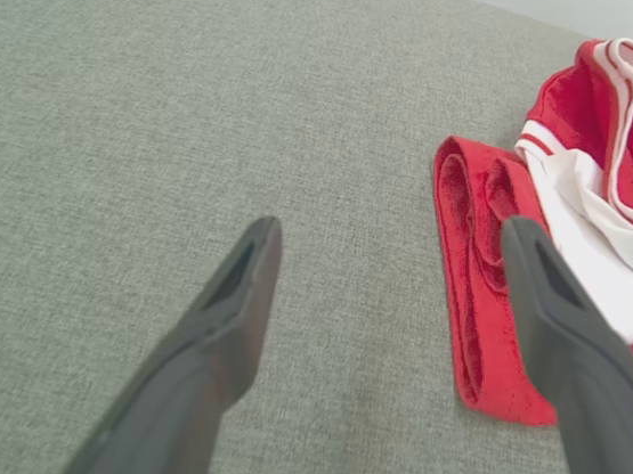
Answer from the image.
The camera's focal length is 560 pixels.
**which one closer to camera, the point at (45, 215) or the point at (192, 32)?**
point at (45, 215)

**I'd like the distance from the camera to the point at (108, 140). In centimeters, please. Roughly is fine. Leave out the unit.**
23

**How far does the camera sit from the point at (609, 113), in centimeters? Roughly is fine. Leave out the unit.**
21

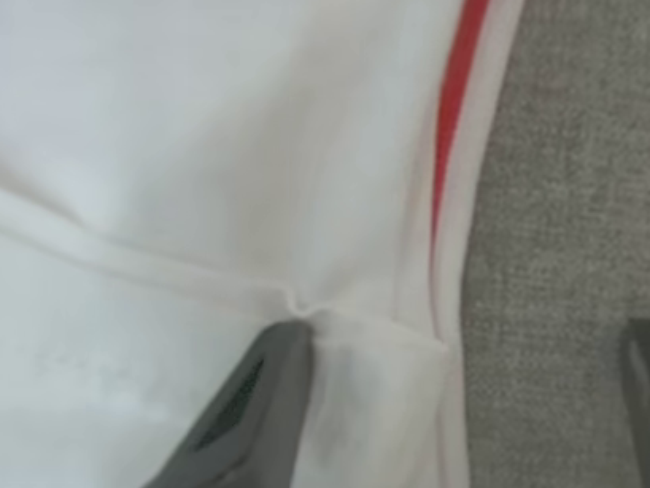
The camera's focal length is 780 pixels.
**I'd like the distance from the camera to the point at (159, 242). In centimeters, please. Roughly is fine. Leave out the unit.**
10

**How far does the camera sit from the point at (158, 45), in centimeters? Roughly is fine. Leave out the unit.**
10

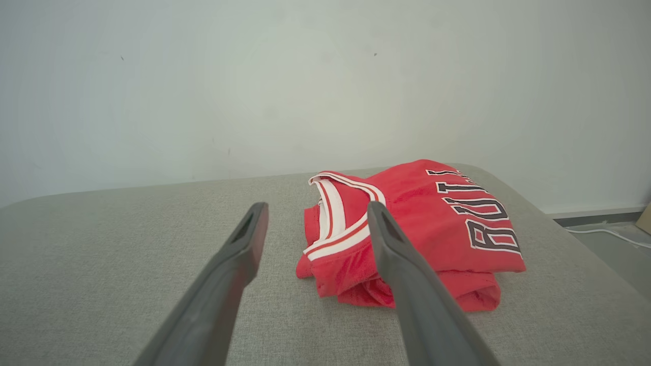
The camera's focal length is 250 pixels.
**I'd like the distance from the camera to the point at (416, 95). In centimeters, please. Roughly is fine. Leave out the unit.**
60

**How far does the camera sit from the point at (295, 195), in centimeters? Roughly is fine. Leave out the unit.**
41

